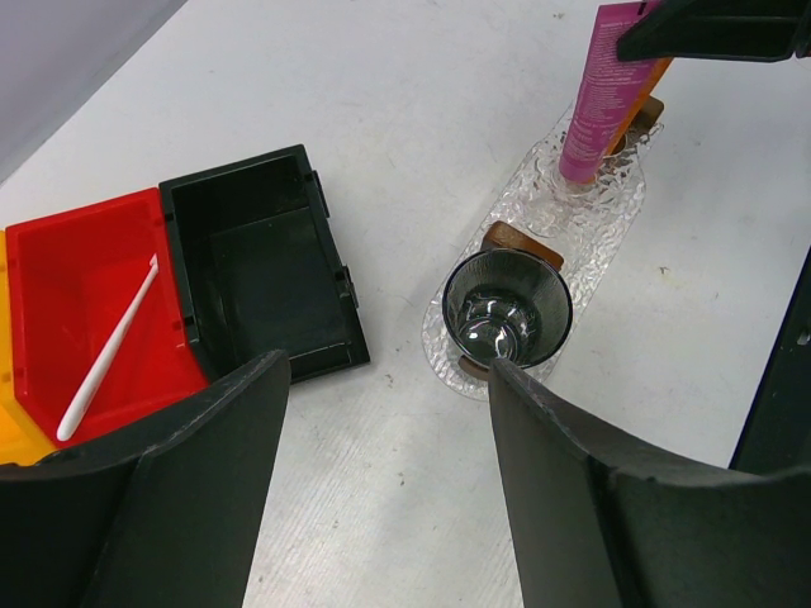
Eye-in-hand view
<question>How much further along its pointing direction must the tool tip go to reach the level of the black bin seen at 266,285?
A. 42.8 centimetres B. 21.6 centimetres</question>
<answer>B</answer>
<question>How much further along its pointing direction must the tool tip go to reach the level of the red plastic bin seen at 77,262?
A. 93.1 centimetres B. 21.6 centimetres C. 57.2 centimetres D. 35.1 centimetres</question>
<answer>B</answer>
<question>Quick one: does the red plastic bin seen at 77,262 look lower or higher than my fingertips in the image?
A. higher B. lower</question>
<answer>A</answer>
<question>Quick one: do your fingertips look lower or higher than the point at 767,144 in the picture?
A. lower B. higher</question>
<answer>A</answer>
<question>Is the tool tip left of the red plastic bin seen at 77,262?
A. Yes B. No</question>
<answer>B</answer>
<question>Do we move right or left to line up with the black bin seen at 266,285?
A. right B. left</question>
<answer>B</answer>
